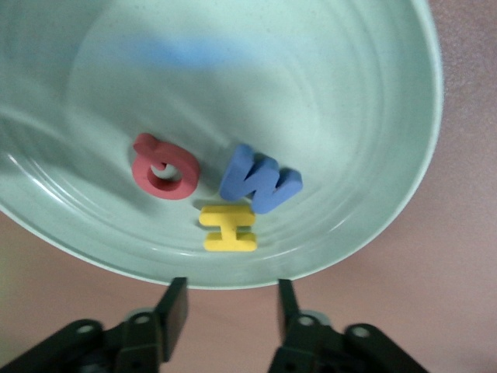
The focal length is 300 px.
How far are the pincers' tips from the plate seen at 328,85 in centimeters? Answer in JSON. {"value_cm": 12.0}
